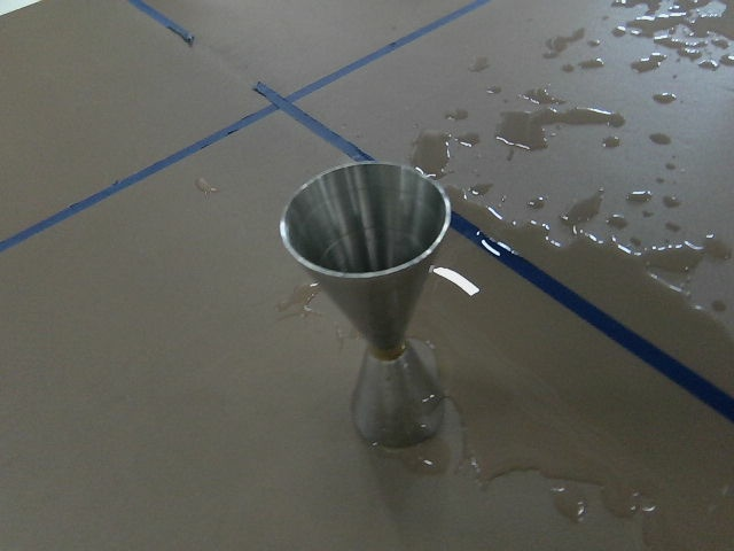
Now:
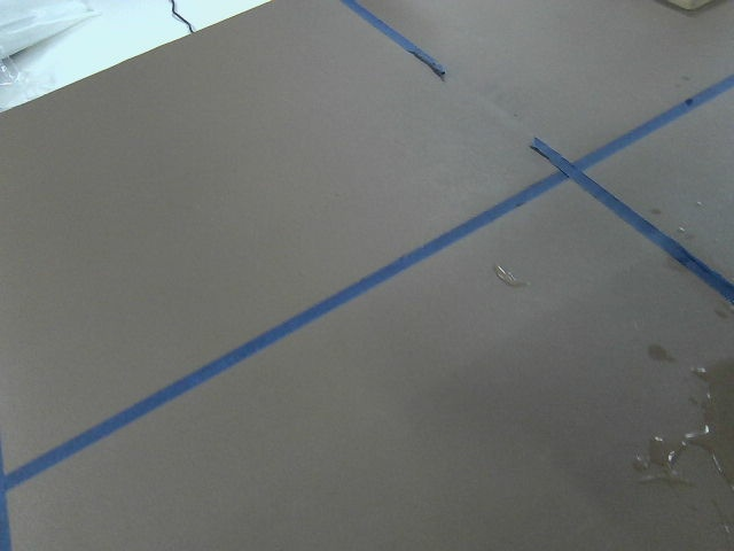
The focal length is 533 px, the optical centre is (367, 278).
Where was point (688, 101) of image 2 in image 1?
[392, 44]
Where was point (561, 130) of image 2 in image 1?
[281, 74]
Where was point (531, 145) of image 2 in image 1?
[253, 87]
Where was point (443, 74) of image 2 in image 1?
[190, 40]
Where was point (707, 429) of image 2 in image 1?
hidden
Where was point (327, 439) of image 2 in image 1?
[6, 334]
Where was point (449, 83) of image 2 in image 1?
[194, 48]
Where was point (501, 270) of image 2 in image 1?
[202, 182]
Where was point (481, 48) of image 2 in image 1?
[230, 21]
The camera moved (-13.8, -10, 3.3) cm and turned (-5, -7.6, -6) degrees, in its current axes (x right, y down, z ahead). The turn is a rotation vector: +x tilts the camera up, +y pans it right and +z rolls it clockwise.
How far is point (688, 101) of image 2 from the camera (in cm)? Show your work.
Match in image 1: (392, 44)
Lens distortion: small
Without the rotation = (392, 44) rotated by (5, 7.6, 6) degrees = (495, -11)
Shift in x = 495 - 688 = -193 px
Pixels from centre = 495 - 367 = 128 px
Depth = (focal length * move right - pixels from centre * move ahead) / shift = (533 * (-13.8) - 128 * 3.3) / (-193) = (-7355.4 - 422.4) / (-193) = -7777.8 / (-193) = 40.3 cm
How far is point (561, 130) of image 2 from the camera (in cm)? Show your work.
Match in image 1: (281, 74)
Lens distortion: small
Without the rotation = (281, 74) rotated by (5, 7.6, 6) degrees = (375, 17)
Shift in x = 375 - 561 = -186 px
Pixels from centre = 375 - 367 = 8 px
Depth = (focal length * move right - pixels from centre * move ahead) / shift = (533 * (-13.8) - 8 * 3.3) / (-186) = (-7355.4 - 26.4) / (-186) = -7381.8 / (-186) = 39.7 cm
